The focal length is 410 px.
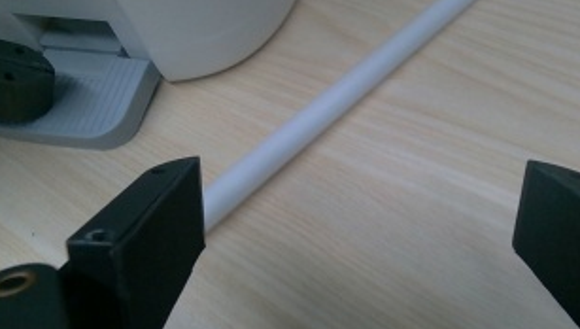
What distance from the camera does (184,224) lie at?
3.14 inches

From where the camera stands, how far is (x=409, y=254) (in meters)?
0.132

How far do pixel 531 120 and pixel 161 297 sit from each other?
0.477 ft

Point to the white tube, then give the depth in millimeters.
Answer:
(363, 80), 161 millimeters

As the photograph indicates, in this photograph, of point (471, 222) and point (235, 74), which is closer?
point (471, 222)

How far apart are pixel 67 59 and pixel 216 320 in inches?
4.90

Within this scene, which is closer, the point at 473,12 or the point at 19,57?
the point at 19,57

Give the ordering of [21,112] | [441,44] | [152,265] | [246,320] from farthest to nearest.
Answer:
[441,44]
[21,112]
[246,320]
[152,265]

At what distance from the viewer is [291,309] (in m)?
0.128

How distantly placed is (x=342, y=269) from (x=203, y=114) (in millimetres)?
85

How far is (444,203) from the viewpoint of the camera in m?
0.139

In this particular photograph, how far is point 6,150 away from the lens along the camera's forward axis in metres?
0.172

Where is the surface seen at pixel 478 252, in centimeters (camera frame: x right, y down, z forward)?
(6.1, 2.8, 12.9)

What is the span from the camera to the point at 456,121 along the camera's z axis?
0.155 meters

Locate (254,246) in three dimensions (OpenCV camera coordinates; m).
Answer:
(-0.012, 0.027, 0.139)

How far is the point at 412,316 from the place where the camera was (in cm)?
12.2

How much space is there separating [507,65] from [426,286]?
10.2 cm

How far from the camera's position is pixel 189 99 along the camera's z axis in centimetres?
17.5
